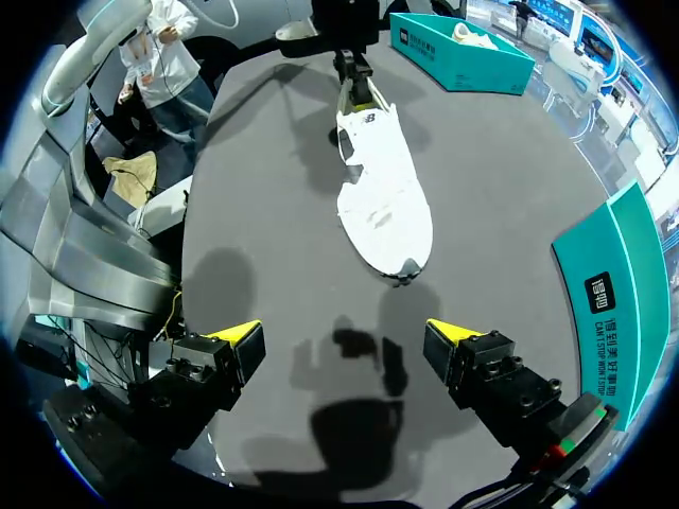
lens-to-spot at pixel (210, 328) distance = 10.8 inches
depth at the spot at pixel (470, 162) = 12.7 inches
estimated 3D distance, the spot at pixel (222, 124) to the spot at pixel (313, 419) = 25.4 inches
camera-to-spot at pixel (222, 124) distance = 18.1 inches
the spot at pixel (333, 375) observed depth = 9.3 inches
